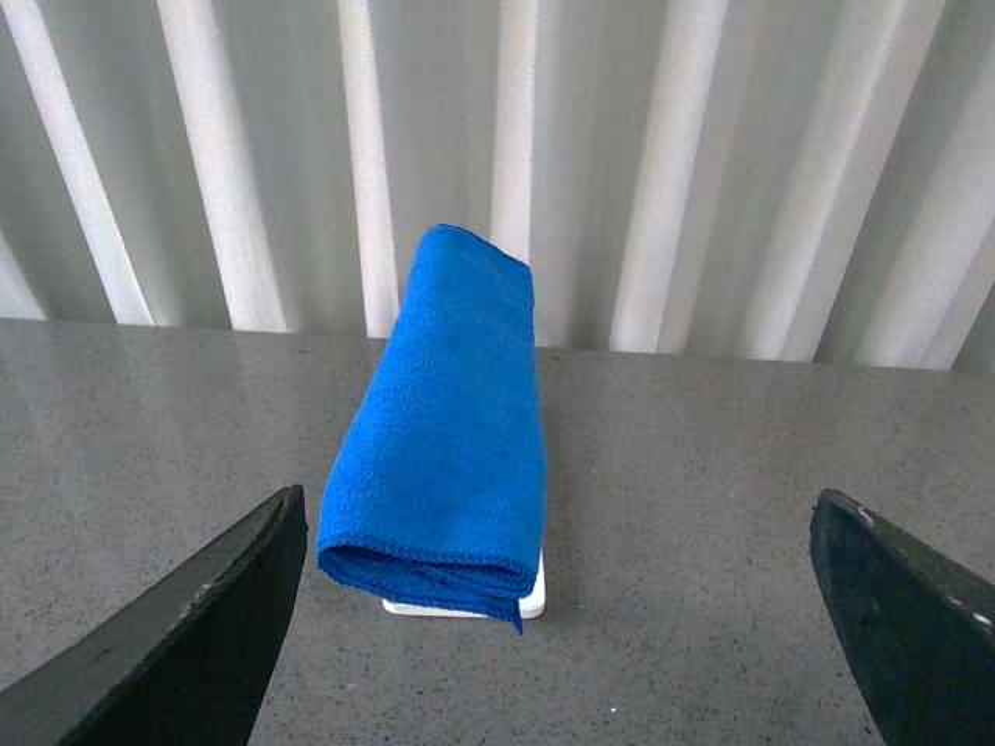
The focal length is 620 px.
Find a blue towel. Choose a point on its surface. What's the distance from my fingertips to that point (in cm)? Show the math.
Where the fingertips would meet: at (551, 513), depth ≈ 10.2 cm
Blue towel: at (432, 508), depth ≈ 29.0 cm
Forward = object depth - fingertip depth = 29.0 - 10.2 = 18.8 cm
Right of the fingertips ≈ -3.9 cm
Down from the fingertips ≈ 3.8 cm
Straight-line distance = √(forward² + right² + down²) = √(18.8² + (-3.9)² + 3.8²) = 19.6 cm
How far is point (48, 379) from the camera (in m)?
0.621
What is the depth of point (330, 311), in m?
0.734
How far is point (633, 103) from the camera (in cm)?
57.8
